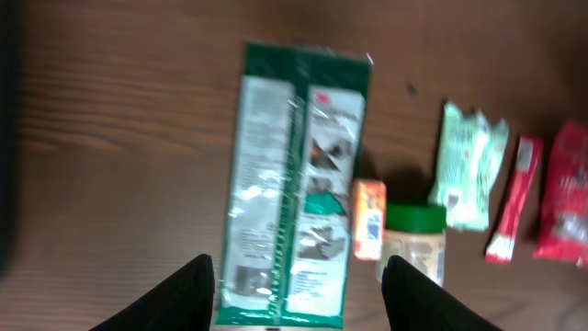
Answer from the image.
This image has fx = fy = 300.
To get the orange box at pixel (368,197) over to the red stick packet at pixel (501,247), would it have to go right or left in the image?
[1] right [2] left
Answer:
1
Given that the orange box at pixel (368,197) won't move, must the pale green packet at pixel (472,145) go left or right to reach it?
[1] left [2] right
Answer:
1
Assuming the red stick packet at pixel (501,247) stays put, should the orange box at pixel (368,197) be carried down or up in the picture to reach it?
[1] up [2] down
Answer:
2
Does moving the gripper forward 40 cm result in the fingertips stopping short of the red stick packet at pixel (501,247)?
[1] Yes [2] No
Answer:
2
